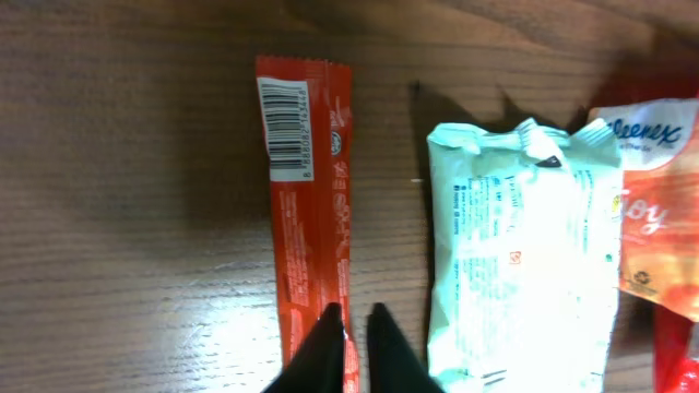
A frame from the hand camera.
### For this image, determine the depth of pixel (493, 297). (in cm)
Approx. 12.4 centimeters

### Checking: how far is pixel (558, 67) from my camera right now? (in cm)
Approx. 14.6 centimeters

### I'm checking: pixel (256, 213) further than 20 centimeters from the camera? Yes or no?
No

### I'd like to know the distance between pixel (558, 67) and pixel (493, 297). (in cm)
Approx. 9.9 centimeters

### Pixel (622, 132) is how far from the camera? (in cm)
Approx. 13.3 centimeters

